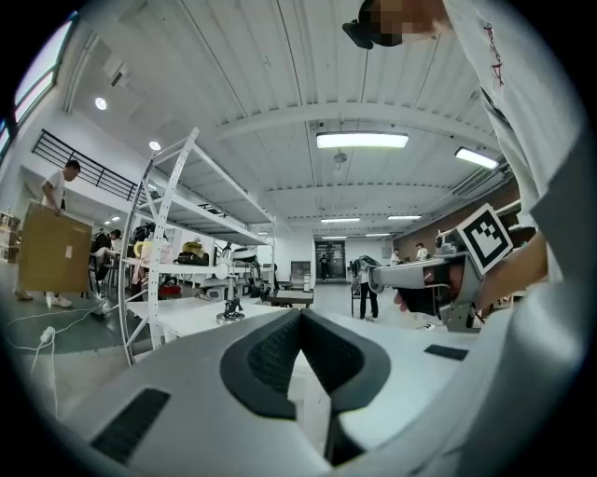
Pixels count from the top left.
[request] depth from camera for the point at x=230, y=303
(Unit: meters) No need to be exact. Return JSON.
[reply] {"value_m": 0.6}
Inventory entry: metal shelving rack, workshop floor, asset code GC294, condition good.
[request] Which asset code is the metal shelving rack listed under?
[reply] GC294
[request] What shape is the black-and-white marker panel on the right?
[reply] It is square, and appears tilted in the view.
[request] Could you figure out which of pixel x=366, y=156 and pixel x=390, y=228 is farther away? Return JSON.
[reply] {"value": "pixel x=390, y=228"}
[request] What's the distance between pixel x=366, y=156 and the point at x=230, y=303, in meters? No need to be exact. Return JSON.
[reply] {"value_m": 2.7}
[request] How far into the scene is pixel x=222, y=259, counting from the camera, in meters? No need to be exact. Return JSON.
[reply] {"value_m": 0.5}
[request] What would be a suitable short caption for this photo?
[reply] Gripper's view of a busy workshop
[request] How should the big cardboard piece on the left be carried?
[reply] Upright, with a firm two-handed grip
